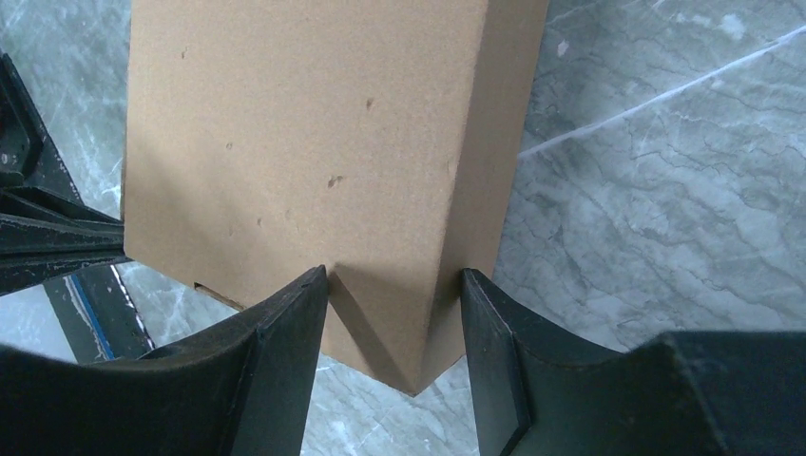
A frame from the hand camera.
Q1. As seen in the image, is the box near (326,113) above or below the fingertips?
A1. Above

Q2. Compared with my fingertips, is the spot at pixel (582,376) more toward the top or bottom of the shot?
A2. Bottom

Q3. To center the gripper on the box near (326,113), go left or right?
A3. Left

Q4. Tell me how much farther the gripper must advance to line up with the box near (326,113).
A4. 0.040 metres

